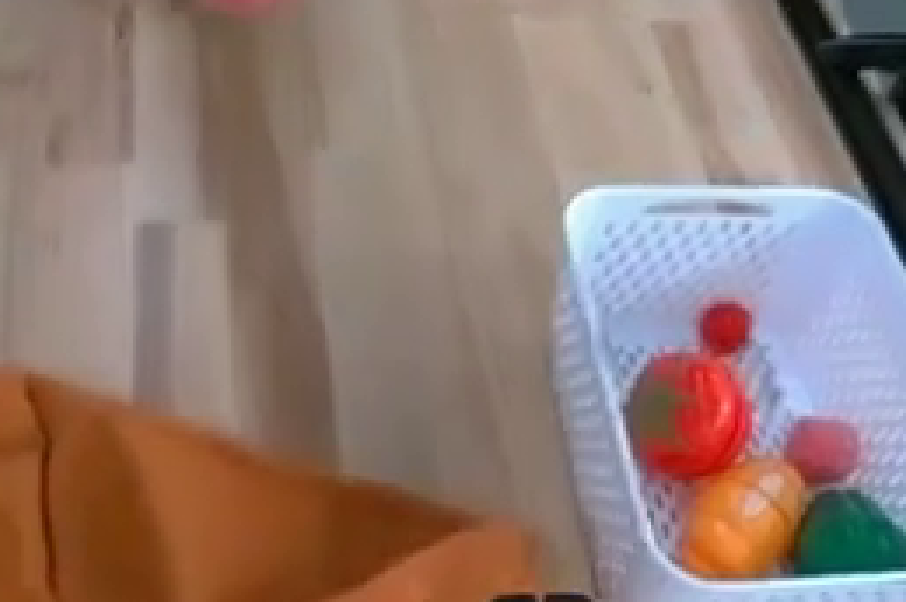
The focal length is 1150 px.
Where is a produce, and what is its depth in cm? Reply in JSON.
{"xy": [746, 509], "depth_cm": 46.9}
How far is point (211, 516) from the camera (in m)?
0.437
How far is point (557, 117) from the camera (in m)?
0.644
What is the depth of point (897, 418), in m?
0.486
